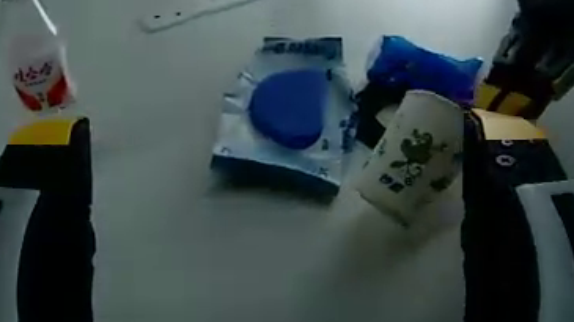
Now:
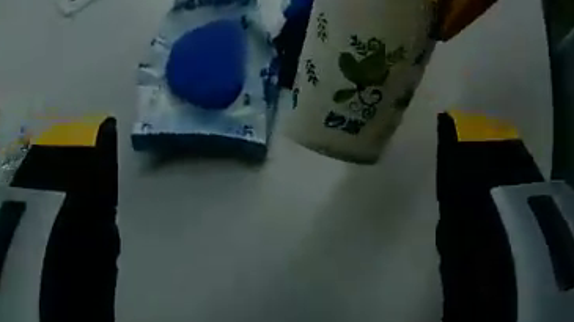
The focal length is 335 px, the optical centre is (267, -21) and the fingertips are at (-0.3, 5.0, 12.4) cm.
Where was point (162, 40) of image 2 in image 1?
[249, 75]
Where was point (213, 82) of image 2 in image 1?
[294, 123]
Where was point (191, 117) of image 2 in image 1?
[270, 150]
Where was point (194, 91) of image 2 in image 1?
[275, 128]
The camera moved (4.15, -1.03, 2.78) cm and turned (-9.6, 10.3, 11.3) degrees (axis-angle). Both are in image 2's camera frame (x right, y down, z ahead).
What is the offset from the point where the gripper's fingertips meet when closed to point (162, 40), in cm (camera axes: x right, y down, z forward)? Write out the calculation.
Same point in image 1: (249, 75)
Lens distortion: too large to triangulate
Depth by eye ≈ 33.9 cm
Right of the camera ≈ -11.1 cm
Down from the camera ≈ 6.4 cm
Offset = (right, down, depth) - fingertips = (-11.1, 6.4, 33.9) - (-0.3, 5.0, 12.4) = (-10.8, 1.4, 21.5) cm
If I closed now, would that point be between the fingertips? no
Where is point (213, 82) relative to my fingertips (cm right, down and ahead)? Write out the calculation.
Same point in image 1: (294, 123)
Lens distortion: too large to triangulate
Depth by eye ≈ 28.3 cm
Right of the camera ≈ -4.8 cm
Down from the camera ≈ 9.1 cm
Offset = (right, down, depth) - fingertips = (-4.8, 9.1, 28.3) - (-0.3, 5.0, 12.4) = (-4.5, 4.1, 15.9) cm
If I closed now, would that point be between the fingertips? no
